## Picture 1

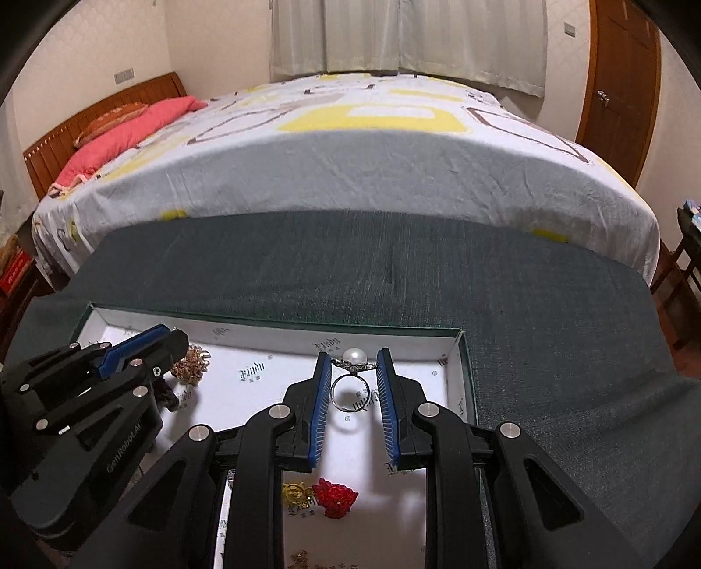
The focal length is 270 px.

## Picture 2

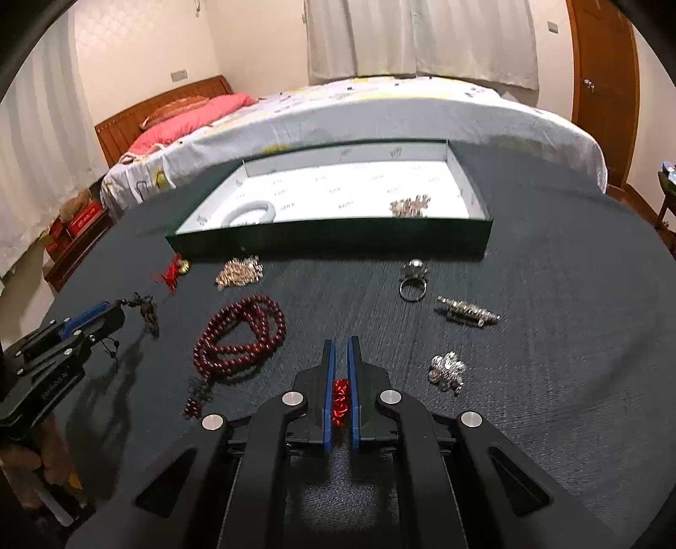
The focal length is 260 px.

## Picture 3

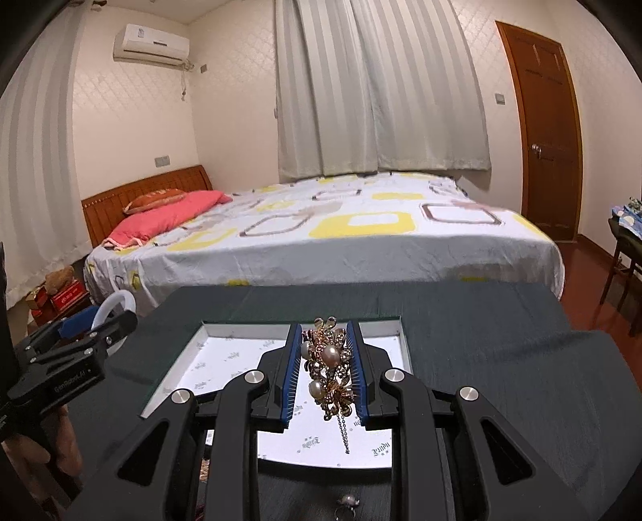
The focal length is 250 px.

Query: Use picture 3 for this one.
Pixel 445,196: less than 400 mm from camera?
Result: No
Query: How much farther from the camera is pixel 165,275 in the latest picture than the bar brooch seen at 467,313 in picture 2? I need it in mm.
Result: 563 mm
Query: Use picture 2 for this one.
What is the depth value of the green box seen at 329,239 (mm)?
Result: 207 mm
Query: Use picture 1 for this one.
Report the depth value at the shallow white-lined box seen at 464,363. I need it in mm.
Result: 129 mm
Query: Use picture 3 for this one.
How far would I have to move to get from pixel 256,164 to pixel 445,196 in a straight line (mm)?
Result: 1652 mm
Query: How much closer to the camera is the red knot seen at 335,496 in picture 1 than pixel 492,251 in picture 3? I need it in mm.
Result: 333 mm
